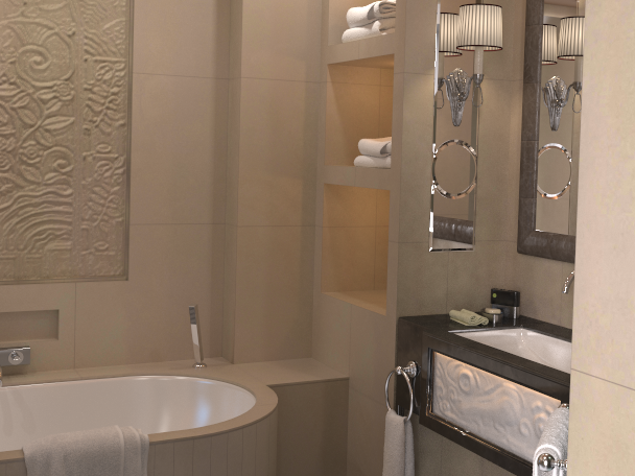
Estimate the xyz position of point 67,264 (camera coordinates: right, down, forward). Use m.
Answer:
(-1.03, 0.11, 3.92)

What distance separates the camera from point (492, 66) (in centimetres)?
359

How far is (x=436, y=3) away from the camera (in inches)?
136

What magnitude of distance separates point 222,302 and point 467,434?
5.00 ft

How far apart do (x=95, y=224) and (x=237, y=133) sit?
0.71m

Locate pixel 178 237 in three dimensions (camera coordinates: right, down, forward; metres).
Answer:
(-0.60, 0.00, 4.08)

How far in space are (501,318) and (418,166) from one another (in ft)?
2.14

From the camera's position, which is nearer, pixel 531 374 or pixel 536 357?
pixel 531 374

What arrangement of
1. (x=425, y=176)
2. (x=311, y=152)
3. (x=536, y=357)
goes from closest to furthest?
(x=536, y=357)
(x=425, y=176)
(x=311, y=152)

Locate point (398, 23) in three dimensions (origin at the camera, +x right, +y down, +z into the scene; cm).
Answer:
(31, -81, 346)

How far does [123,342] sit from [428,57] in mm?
1768

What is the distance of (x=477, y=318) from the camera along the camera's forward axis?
133 inches

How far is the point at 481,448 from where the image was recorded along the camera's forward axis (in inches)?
116

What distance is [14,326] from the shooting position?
12.7 ft

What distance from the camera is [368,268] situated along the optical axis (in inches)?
166

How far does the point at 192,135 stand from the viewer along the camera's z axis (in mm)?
4056

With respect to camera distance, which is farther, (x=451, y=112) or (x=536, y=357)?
(x=451, y=112)

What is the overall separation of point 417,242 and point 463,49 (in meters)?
0.76

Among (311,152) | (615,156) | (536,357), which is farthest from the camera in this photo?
(311,152)

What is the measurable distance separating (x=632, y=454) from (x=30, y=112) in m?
3.10

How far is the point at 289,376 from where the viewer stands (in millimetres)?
3885

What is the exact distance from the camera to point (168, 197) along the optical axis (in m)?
4.04

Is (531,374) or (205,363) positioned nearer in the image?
(531,374)
